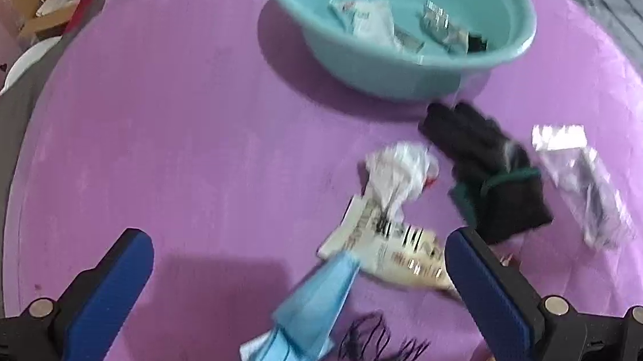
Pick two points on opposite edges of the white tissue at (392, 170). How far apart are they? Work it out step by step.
True size ≈ 4.9 cm
Edges: (372, 153), (420, 193)
Size in the image = √((420 - 372)² + (193 - 153)²) = 62 px
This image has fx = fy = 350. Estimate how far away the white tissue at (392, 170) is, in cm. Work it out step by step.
Depth = focal length · true size / size in the image = 350 · 4.9 / 62 = 27.7 cm
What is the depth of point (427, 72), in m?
0.260
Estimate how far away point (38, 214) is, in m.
0.258
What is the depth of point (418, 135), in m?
0.313
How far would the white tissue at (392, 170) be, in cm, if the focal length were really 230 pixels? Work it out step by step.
Depth = focal length · true size / size in the image = 230 · 4.9 / 62 = 18.2 cm
